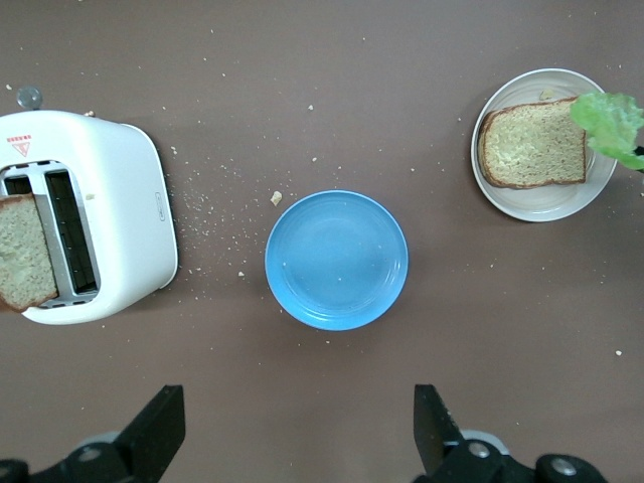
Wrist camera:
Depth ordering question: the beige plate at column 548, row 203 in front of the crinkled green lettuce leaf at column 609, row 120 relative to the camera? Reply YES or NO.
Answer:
NO
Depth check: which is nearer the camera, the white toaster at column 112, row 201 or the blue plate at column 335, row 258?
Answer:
The white toaster
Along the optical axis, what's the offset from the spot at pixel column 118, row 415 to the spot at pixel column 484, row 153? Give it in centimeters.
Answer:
About -9.1 cm
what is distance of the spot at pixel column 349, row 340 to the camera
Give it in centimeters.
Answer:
About 58.3 cm
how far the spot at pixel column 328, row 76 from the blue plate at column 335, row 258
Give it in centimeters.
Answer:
About 24.7 cm
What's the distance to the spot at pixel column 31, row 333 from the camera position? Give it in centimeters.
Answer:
About 58.3 cm
